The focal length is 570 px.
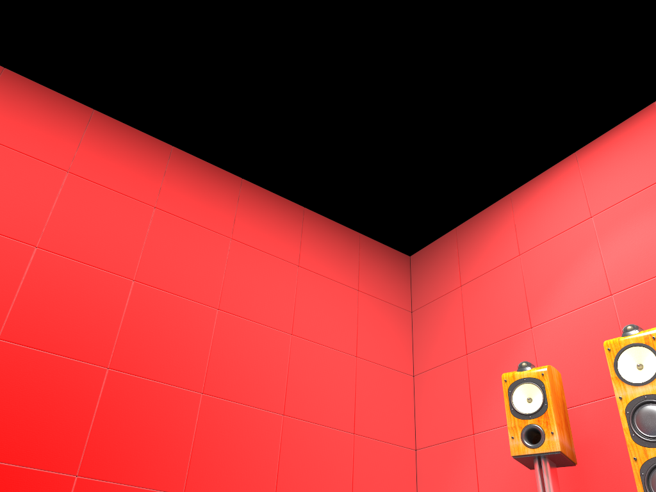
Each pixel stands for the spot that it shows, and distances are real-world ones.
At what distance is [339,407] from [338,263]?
102 centimetres

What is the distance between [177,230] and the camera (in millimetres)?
3356

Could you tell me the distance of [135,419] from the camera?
2.74 meters

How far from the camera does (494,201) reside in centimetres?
393

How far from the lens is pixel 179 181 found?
11.6 feet

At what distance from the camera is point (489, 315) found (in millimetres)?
3556

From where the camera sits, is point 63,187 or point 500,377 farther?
point 500,377

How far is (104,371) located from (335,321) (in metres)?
1.51

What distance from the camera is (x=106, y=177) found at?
3.24 meters

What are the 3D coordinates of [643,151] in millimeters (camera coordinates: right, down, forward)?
(1697, -508, 3055)

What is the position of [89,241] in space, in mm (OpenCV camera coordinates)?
(-1264, -22, 3009)

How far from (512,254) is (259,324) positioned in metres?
1.64

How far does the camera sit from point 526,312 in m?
3.32

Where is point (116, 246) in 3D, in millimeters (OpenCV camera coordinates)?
(-1150, 2, 3086)

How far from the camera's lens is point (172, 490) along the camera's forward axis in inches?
106

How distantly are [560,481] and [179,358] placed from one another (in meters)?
2.01

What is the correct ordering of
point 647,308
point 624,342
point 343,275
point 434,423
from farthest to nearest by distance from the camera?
point 343,275
point 434,423
point 647,308
point 624,342

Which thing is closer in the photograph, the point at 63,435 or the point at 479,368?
the point at 63,435

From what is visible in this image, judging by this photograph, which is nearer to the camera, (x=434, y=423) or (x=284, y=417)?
(x=284, y=417)

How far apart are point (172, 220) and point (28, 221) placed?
30.5 inches

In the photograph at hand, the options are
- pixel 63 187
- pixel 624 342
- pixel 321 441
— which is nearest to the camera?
pixel 624 342

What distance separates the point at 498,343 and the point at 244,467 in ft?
5.35

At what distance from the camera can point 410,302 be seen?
14.0 ft
